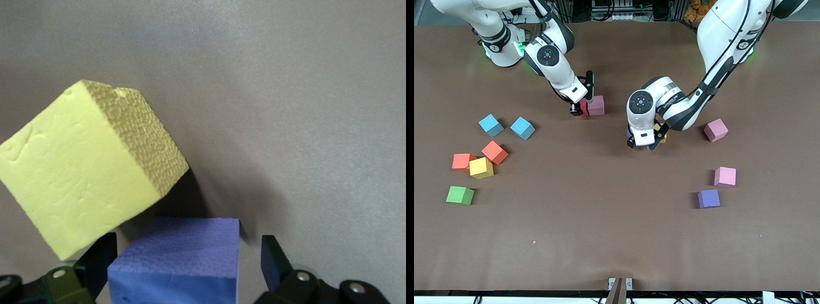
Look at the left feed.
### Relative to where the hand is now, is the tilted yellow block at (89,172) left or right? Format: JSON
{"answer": "left"}

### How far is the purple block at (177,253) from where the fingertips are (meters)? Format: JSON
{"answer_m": 0.04}

